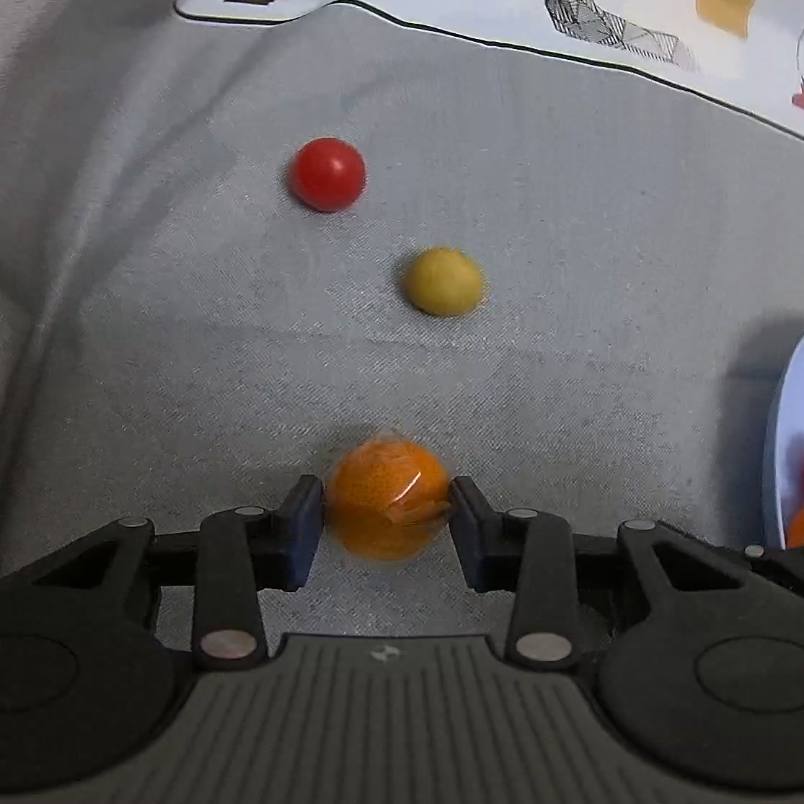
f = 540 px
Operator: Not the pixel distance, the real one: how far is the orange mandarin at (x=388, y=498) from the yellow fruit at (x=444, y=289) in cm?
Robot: 9.1
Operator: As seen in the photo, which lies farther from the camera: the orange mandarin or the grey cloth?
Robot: grey cloth
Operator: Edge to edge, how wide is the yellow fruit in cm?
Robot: 3.0
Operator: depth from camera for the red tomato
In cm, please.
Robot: 20.8
